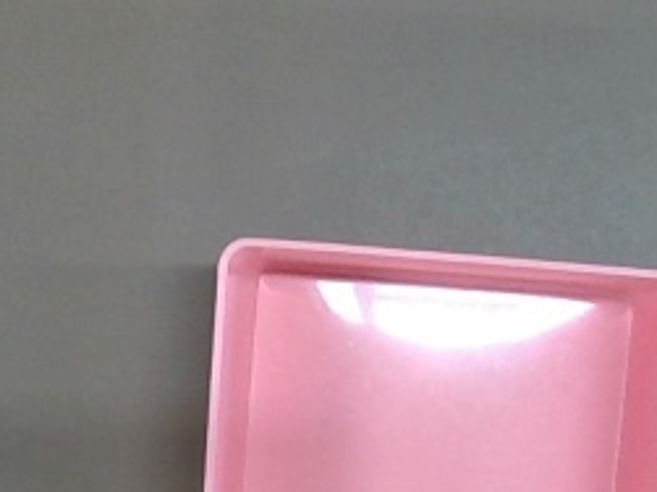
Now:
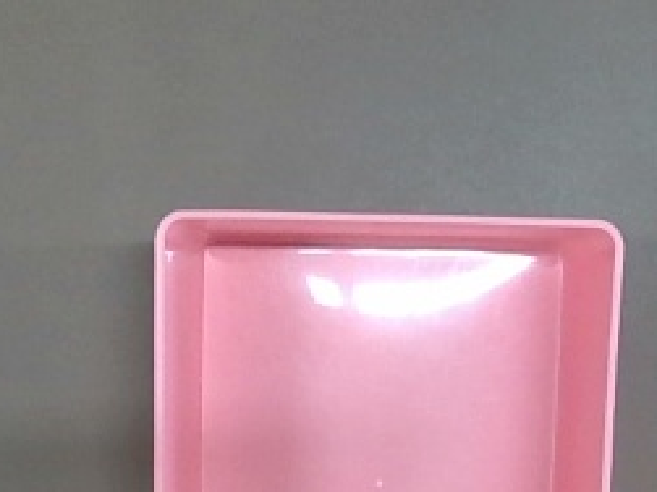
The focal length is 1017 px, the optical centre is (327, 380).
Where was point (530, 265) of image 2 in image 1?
[597, 312]
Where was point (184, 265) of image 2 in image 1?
[243, 294]
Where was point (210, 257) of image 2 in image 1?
[265, 285]
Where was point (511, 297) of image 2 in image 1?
[576, 344]
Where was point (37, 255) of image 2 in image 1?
[84, 272]
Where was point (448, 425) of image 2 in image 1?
[504, 473]
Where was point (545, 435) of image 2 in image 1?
[604, 490]
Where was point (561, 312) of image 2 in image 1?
[628, 362]
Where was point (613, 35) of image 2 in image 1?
out of view
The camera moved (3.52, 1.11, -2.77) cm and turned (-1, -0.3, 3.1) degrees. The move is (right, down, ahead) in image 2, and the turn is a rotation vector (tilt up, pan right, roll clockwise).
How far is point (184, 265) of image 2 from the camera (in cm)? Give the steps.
Same point in image 1: (243, 294)
Lens distortion: small
With the camera's turn undone = (243, 294) rotated by (1, 0.3, -3.1) degrees = (243, 281)
Shift in x = 243 - 184 = 59 px
Pixels from centre = 243 - 327 = -84 px
Depth = (focal length * move right - pixels from centre * move ahead) / shift = (1017 * 3.52 - (-84) * (-2.77)) / 59 = (3579.84 - 232.68) / 59 = 3347.16 / 59 = 56.7 cm
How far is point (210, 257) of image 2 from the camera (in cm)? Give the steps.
Same point in image 1: (265, 285)
Lens distortion: small
With the camera's turn undone = (265, 285) rotated by (1, 0.3, -3.1) degrees = (265, 270)
Shift in x = 265 - 210 = 55 px
Pixels from centre = 265 - 327 = -62 px
Depth = (focal length * move right - pixels from centre * move ahead) / shift = (1017 * 3.52 - (-62) * (-2.77)) / 55 = (3579.84 - 171.74) / 55 = 3408.1 / 55 = 62.0 cm
